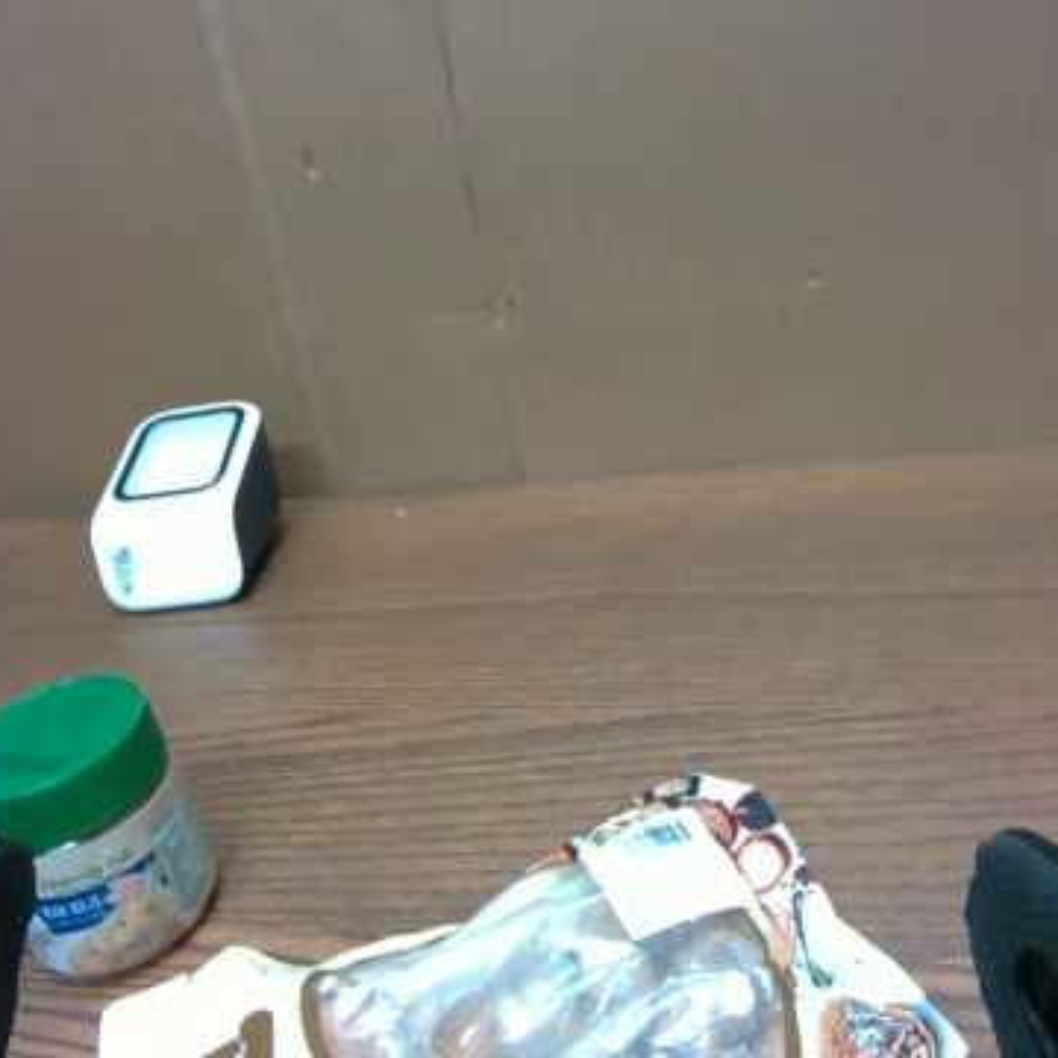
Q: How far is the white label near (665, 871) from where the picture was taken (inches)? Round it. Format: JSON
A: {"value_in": 11}
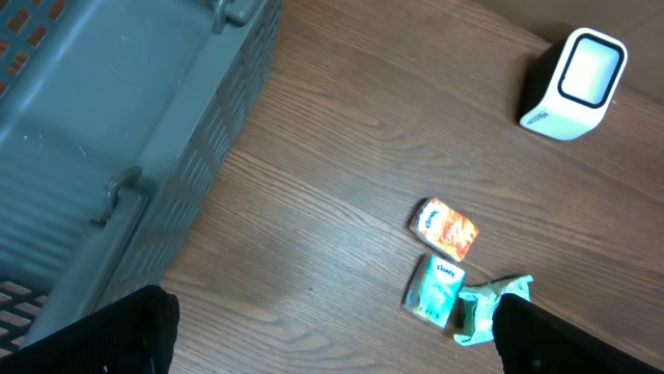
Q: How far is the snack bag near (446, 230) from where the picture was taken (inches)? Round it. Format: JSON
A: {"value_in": 17}
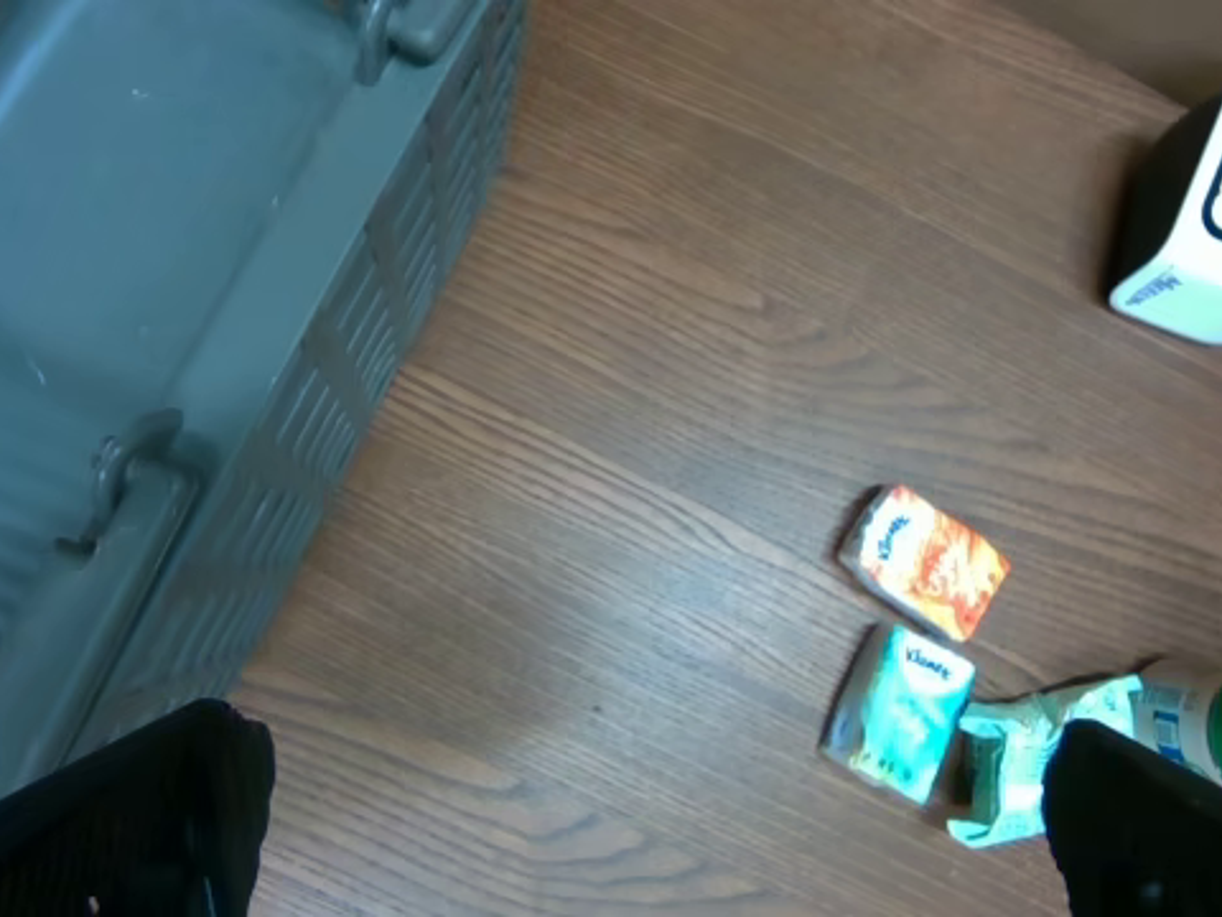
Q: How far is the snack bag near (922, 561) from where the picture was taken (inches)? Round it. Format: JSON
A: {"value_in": 17}
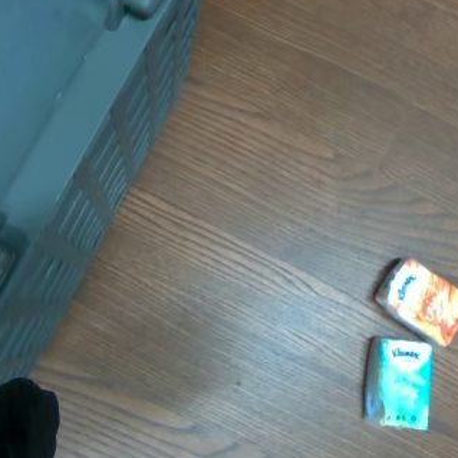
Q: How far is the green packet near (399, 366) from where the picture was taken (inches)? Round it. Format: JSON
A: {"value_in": 16}
